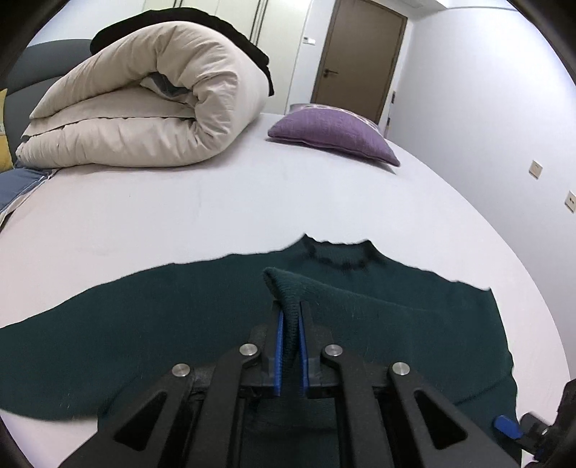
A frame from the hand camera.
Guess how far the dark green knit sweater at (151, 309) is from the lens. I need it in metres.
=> Its depth is about 0.174 m.
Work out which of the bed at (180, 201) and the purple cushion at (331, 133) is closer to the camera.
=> Going with the bed.
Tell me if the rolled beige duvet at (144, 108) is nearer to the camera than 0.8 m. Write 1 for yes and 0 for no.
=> 1
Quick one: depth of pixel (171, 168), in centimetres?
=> The camera is 41.4 cm from pixel (171, 168).
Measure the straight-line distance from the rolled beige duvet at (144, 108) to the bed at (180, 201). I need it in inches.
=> It's about 12.4 in.
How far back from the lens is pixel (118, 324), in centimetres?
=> Close to 15.1 cm.
